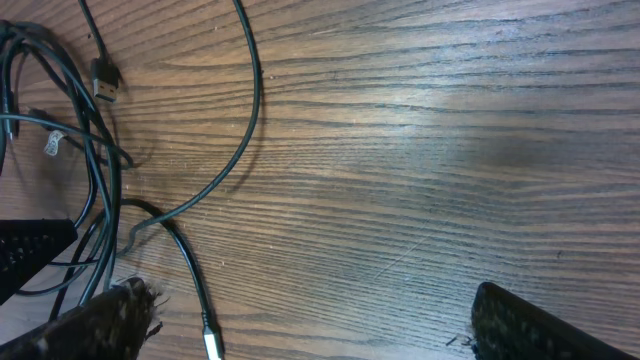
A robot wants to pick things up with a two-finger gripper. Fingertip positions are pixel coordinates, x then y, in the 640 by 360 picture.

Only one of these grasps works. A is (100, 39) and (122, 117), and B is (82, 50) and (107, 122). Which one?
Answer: A

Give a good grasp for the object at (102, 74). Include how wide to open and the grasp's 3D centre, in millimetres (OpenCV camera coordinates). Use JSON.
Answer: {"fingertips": [[98, 31], [125, 123]], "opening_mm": 65, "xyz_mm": [-142, -69, 222]}

